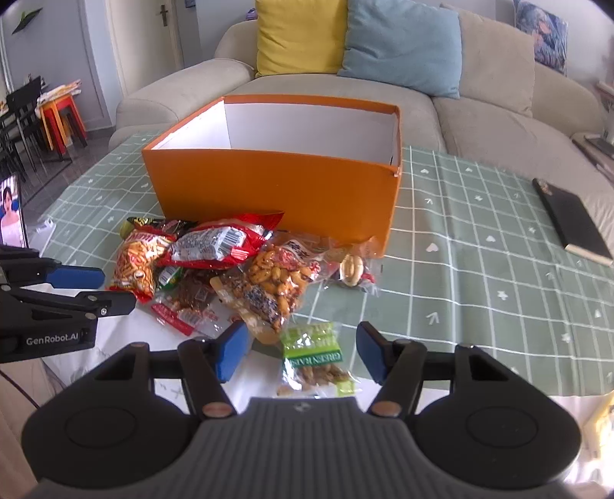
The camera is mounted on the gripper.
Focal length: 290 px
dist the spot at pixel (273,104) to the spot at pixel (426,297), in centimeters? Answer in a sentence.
The estimated distance from the spot at pixel (426,297) to the spot at pixel (273,104) is 36.5 centimeters.
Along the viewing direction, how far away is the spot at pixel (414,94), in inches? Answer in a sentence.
Seen from the camera, the spot at pixel (414,94) lies at a depth of 29.9 inches.
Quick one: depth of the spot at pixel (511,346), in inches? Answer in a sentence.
The depth of the spot at pixel (511,346) is 8.9 inches.
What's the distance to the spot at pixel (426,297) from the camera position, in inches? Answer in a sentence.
Measured from the camera, the spot at pixel (426,297) is 10.8 inches away.
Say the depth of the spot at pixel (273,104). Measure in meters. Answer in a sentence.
The camera is separated from the spot at pixel (273,104) by 0.415 meters.
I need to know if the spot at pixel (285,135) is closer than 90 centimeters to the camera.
yes
